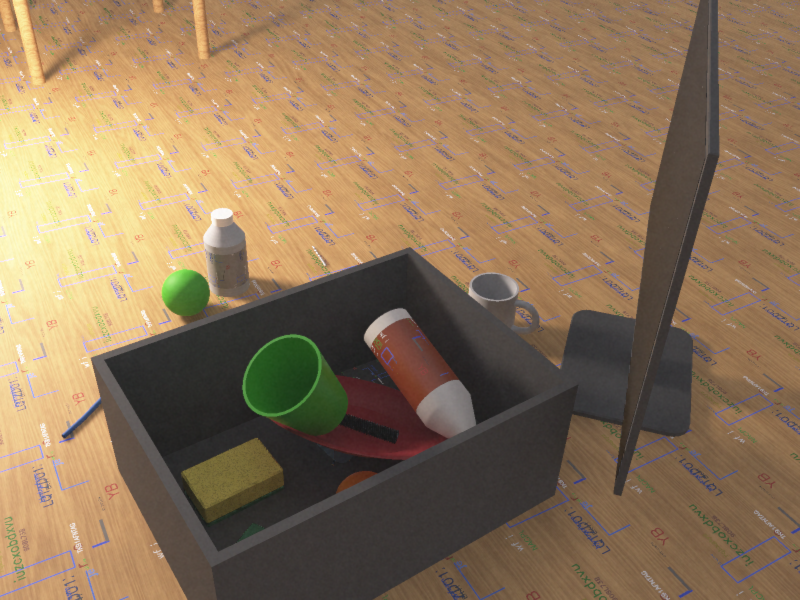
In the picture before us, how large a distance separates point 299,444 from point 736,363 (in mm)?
608

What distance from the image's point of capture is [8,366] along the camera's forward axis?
3.570 feet

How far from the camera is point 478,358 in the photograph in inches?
38.07

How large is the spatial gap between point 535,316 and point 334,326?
283 mm

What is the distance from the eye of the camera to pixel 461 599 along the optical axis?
2.728ft

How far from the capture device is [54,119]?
1692 mm

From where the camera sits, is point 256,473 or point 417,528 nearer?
point 417,528

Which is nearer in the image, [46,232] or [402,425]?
[402,425]

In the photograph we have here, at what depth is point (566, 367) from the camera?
43.58 inches

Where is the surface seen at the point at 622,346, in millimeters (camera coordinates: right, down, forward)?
(308, 64, 1146)

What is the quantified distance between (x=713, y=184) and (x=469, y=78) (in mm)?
648

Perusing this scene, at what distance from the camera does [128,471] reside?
2.901ft

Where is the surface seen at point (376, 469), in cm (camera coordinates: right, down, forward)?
(-2.7, 19.7, 96.2)

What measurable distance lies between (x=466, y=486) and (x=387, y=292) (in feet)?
1.005

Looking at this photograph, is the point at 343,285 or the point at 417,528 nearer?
the point at 417,528

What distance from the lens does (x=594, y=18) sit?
232.9 cm

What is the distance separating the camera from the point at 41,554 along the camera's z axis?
2.816 feet
